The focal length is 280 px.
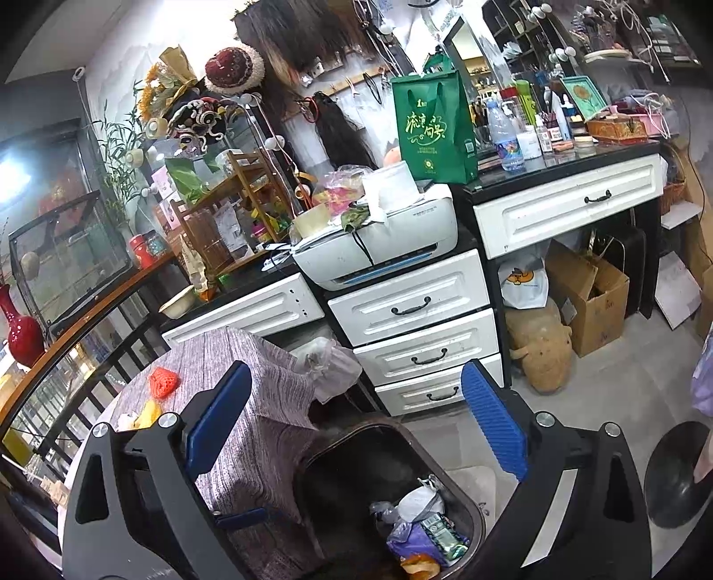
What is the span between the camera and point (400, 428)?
14.99 inches

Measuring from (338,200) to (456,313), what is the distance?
0.464 m

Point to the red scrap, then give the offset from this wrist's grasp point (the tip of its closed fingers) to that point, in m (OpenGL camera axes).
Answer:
(164, 382), offset (-0.401, -0.156, -0.308)

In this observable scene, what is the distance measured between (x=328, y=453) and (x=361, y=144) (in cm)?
90.7

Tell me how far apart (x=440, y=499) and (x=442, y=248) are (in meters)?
0.563

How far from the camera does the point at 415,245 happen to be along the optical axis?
61.5 centimetres

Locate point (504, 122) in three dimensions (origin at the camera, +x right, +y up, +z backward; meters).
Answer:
(0.377, 0.430, -0.537)

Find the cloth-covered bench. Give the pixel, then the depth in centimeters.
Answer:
[259, 402], 33.1 centimeters

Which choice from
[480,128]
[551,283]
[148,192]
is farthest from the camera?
[148,192]

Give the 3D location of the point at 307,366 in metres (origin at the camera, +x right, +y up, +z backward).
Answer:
(-0.156, -0.241, -0.814)

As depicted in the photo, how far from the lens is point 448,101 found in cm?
52.1

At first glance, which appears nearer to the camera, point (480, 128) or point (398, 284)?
point (398, 284)

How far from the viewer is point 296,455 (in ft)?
1.223

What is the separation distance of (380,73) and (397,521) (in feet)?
4.310

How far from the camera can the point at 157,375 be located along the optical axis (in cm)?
44.4

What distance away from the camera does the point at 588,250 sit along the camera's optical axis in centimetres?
82.4

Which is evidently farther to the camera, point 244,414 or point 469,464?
point 469,464

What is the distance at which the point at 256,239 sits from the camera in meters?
0.982

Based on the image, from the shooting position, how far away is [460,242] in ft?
2.165
